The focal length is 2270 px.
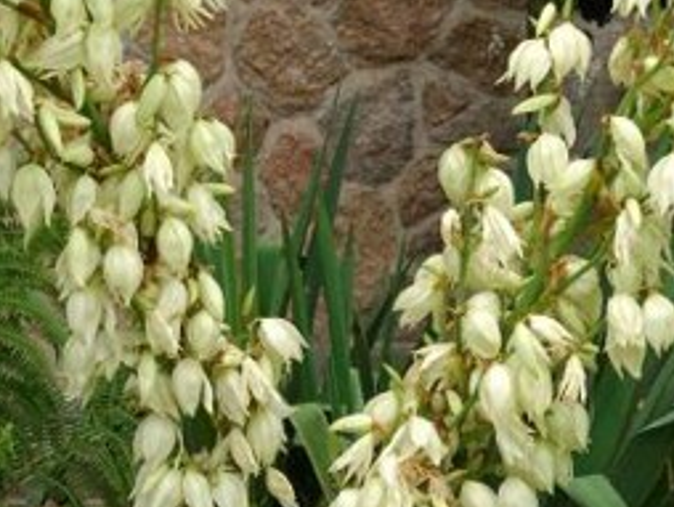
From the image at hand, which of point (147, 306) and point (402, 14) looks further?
point (402, 14)

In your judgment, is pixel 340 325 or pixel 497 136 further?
pixel 497 136

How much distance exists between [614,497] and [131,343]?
2.51 ft

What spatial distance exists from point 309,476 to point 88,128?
0.94 meters

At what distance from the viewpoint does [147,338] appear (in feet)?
8.23

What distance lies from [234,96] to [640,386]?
9.16 feet

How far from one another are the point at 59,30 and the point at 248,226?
106cm

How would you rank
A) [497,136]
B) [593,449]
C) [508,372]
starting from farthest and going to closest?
1. [497,136]
2. [593,449]
3. [508,372]

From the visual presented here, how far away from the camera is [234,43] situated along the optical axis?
19.4ft

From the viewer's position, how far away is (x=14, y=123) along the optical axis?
2.43 metres

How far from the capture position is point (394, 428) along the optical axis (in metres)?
2.46

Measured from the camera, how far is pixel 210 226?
2.49 metres

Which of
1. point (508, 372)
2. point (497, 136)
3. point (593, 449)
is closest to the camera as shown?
point (508, 372)

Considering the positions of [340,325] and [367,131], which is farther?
[367,131]

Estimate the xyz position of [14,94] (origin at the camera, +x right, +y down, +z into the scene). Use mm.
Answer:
(-325, -161, 2317)

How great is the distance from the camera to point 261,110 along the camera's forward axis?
5.91 metres

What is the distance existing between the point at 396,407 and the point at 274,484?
0.96 ft

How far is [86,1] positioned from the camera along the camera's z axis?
2.38m

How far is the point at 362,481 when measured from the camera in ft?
8.21

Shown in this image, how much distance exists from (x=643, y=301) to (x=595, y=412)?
75cm

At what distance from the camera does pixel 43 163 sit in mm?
2456

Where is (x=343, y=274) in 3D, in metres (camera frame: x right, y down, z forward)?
(0.01, 0.03, 3.51)

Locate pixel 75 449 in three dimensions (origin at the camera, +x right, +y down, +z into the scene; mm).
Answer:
(-373, 281, 3278)
